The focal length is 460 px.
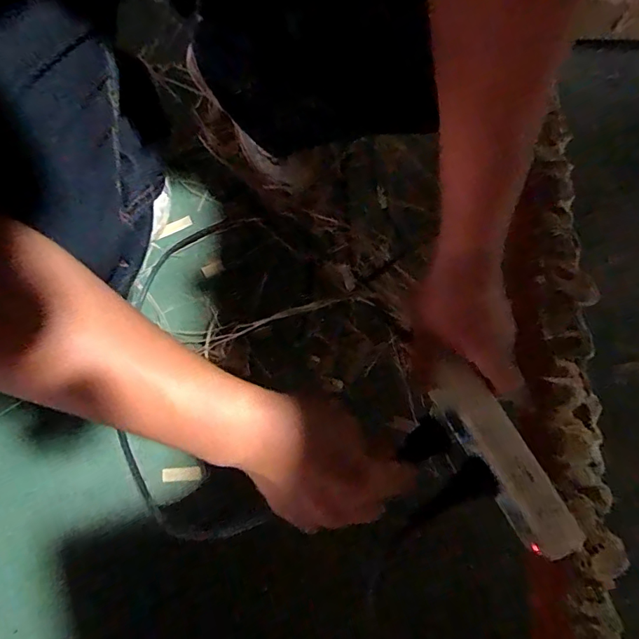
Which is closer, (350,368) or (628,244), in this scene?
(350,368)

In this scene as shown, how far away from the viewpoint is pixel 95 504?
688 mm

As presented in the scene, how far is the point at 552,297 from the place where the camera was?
0.498 metres

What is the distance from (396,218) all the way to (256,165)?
241mm

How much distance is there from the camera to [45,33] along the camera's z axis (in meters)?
0.355

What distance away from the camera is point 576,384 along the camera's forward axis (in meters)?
0.468

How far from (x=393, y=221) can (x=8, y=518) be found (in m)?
0.709

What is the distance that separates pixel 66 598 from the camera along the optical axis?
0.652m

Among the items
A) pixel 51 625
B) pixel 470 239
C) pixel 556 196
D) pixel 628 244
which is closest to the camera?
pixel 470 239

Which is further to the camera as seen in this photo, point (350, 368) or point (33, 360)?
point (350, 368)

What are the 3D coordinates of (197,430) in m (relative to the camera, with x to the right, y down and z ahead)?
(-0.077, 0.070, 0.293)

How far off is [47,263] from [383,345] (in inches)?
20.00

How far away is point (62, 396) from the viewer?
0.283 m

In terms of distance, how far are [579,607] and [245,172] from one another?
71.1 centimetres

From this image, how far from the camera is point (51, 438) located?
68.1 centimetres

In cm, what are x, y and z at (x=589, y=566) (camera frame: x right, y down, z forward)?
(25.3, 23.2, 43.6)

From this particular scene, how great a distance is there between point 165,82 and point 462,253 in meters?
0.663

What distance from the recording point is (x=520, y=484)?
353 mm

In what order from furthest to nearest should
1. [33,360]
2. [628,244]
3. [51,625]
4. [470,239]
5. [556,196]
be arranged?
[628,244] > [51,625] > [556,196] > [470,239] > [33,360]

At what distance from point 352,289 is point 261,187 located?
0.753 feet

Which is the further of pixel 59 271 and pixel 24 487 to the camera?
pixel 24 487

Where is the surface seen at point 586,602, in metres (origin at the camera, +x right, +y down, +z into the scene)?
(0.248, 0.263, 0.432)

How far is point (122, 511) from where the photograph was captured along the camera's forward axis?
0.681m
